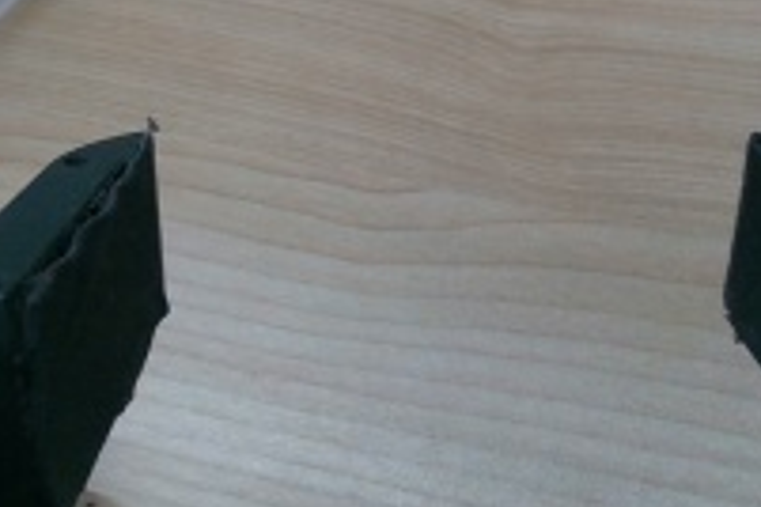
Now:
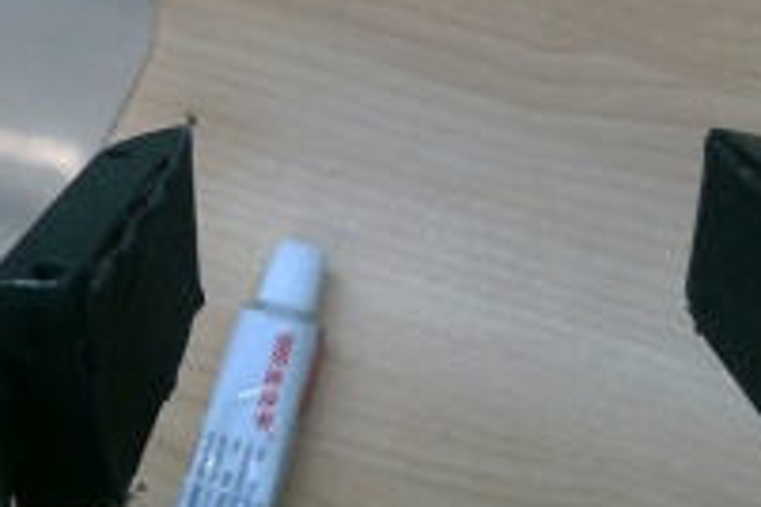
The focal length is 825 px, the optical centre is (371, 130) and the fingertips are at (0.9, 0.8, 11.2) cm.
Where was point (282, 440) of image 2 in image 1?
out of view
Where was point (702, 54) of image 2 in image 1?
[561, 181]
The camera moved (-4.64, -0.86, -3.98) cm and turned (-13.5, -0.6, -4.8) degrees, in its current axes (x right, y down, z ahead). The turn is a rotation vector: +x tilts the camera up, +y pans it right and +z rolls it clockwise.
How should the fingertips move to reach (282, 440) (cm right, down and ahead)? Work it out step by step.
Same point in image 1: out of view, so can't triangulate
Depth by eye ≈ 18.8 cm
Right of the camera = (x - centre x) * depth / focal length = (282 - 371) * 18.8 / 825 = -2.0 cm
Down from the camera = (y - centre y) * depth / focal length = (440 - 130) * 18.8 / 825 = 7.1 cm
From the fingertips = (right, down, depth) - fingertips = (-2.0, 7.1, 18.8) - (0.9, 0.8, 11.2) = (-2.9, 6.3, 7.6) cm
Between the fingers? no
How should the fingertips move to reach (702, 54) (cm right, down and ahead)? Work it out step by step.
Same point in image 1: (561, 181)
Lens distortion: small
Without the rotation = (561, 181) rotated by (13.5, 0.6, 4.8) degrees = (576, 2)
Shift in x = 576 - 702 = -126 px
Pixels from centre = 576 - 371 = 205 px
Depth = (focal length * move right - pixels from centre * move ahead) / shift = (825 * (-4.64) - 205 * (-3.98)) / (-126) = (-3828 - (-815.9)) / (-126) = -3012.1 / (-126) = 23.9 cm
Right of the camera = (x - centre x) * depth / focal length = (702 - 371) * 23.9 / 825 = 9.6 cm
Down from the camera = (y - centre y) * depth / focal length = (54 - 130) * 23.9 / 825 = -2.2 cm
From the fingertips = (right, down, depth) - fingertips = (9.6, -2.2, 23.9) - (0.9, 0.8, 11.2) = (8.7, -3.0, 12.7) cm
Between the fingers? no
